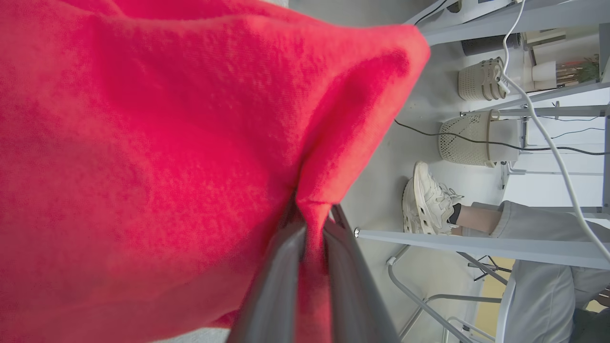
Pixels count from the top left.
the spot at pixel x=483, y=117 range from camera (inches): 39.9
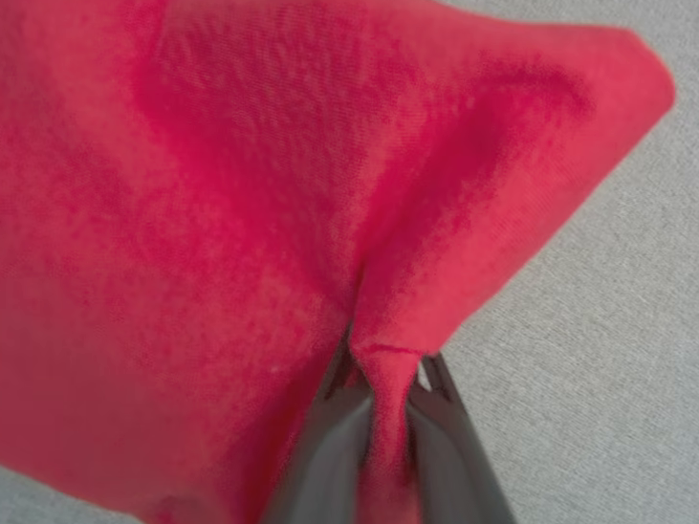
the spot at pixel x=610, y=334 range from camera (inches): 8.3
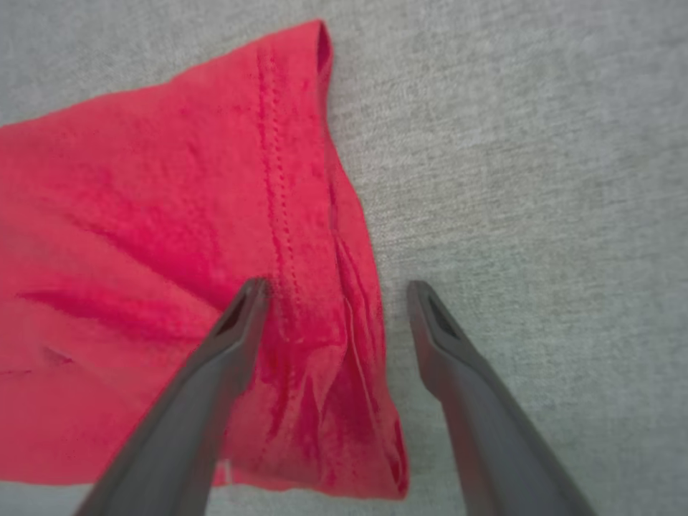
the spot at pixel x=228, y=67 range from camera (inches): 3.7
